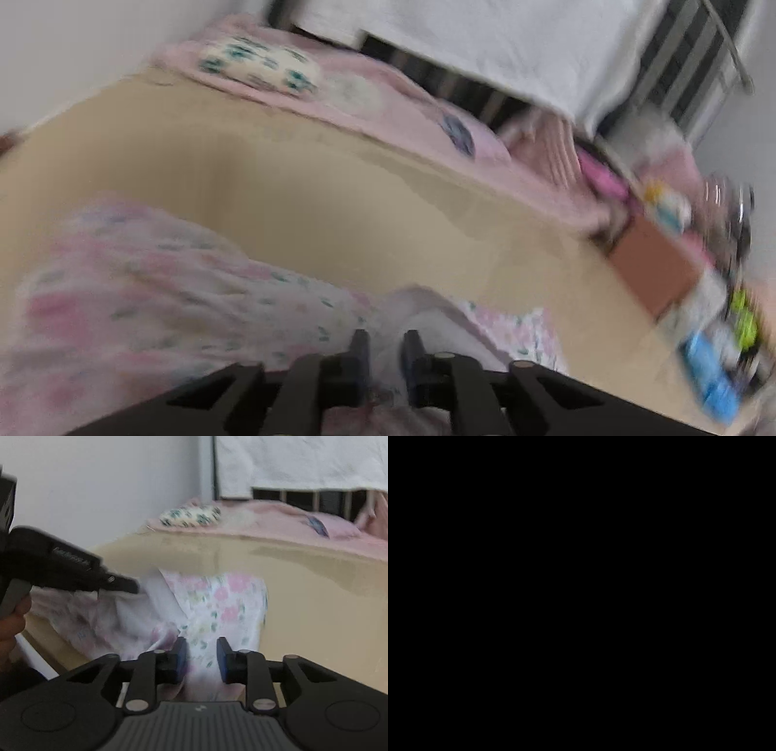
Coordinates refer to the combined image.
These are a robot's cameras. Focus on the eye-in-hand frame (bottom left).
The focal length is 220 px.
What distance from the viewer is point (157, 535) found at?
60.3cm

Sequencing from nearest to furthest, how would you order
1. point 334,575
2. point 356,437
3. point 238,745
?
point 238,745
point 334,575
point 356,437

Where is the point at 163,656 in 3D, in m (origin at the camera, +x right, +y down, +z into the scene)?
(-0.015, 0.030, 0.098)

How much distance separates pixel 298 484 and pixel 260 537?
1.089 feet

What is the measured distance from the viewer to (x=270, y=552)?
0.437 meters

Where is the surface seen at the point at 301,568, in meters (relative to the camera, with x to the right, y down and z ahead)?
(0.193, -0.045, 0.359)

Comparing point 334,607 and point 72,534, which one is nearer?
point 334,607

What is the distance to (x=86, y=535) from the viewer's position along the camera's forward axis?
1.643 ft

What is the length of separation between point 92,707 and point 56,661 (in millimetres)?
194

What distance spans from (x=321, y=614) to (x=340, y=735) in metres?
0.232

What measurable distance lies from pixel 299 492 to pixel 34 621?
890mm

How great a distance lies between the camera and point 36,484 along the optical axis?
0.336 metres

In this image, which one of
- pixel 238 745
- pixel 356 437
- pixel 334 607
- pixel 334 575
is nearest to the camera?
pixel 238 745

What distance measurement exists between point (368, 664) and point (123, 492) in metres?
0.673

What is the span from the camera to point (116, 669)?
3.19 inches

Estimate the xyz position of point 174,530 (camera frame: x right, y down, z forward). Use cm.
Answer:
(-5.7, -18.0, 60.7)

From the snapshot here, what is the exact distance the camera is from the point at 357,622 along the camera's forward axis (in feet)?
0.696

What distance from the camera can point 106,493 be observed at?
1.696 ft

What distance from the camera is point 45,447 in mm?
315

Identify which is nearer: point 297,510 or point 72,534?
point 72,534

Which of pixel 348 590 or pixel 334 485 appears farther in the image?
pixel 334 485

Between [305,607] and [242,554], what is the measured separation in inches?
8.25

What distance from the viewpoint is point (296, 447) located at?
0.574m
